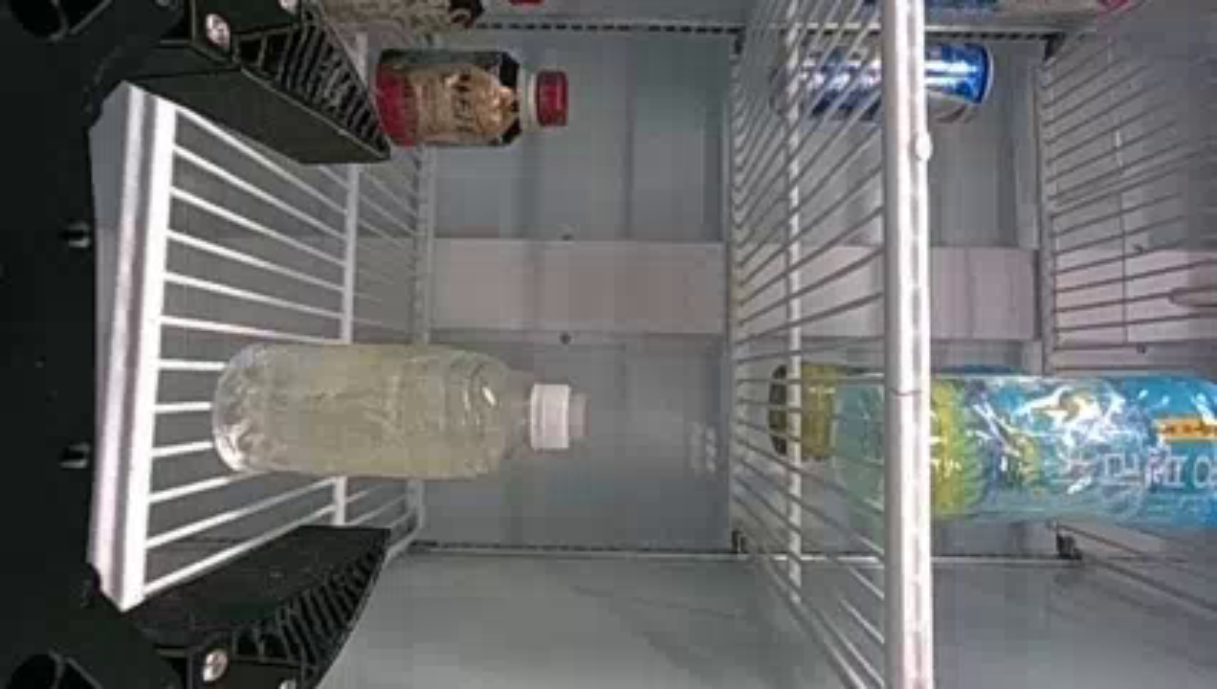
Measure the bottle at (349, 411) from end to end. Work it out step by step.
Physical size ≈ 16.1 cm
Edge pixels: (213, 411), (584, 411)
Apparent size = 584 - 213 = 371 px
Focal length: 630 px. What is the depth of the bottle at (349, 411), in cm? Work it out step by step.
Depth = focal length × physical size / apparent size = 630 × 16.1 / 371 = 27.3 cm
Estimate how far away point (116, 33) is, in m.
0.088
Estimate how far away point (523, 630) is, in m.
0.368
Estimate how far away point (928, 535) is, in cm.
21.6
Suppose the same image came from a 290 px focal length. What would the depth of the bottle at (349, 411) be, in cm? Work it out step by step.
Depth = focal length × physical size / apparent size = 290 × 16.1 / 371 = 12.6 cm
